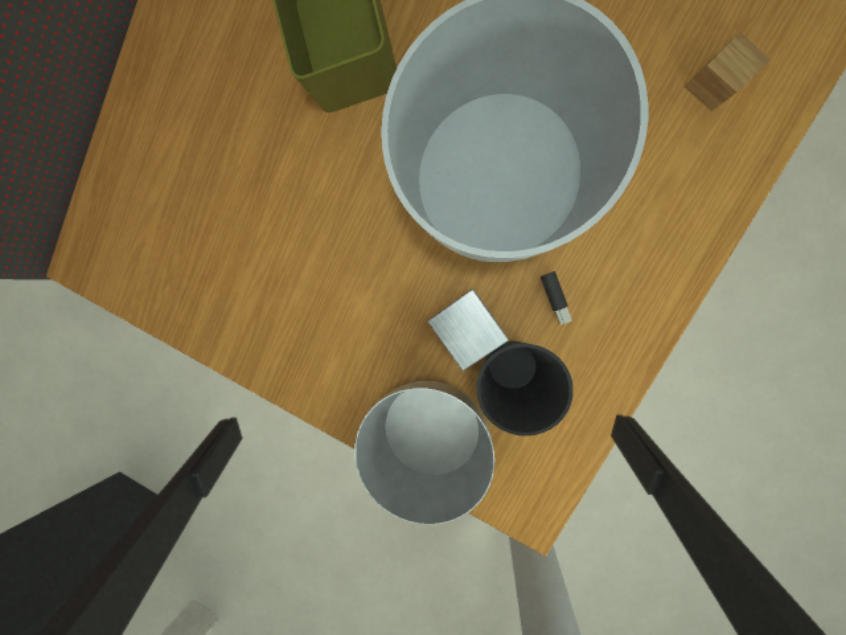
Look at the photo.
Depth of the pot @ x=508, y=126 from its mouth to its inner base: 4.7in
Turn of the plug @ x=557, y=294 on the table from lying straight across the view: 69 degrees
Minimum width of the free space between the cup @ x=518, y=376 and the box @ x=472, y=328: 0.2in
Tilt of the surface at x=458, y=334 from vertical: 90 degrees
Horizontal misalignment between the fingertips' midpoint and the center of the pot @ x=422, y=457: 4.9in
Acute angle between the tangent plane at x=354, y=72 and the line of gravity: 0 degrees
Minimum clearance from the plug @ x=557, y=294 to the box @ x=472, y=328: 2.2in
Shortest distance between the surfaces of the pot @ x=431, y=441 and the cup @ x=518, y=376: 0.5in
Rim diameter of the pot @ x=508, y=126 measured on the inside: 6.8in
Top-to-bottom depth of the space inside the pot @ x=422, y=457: 2.6in
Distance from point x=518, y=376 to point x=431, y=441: 4.8in
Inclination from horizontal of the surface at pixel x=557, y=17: 89 degrees
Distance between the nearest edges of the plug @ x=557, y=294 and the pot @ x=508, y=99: 0.9in
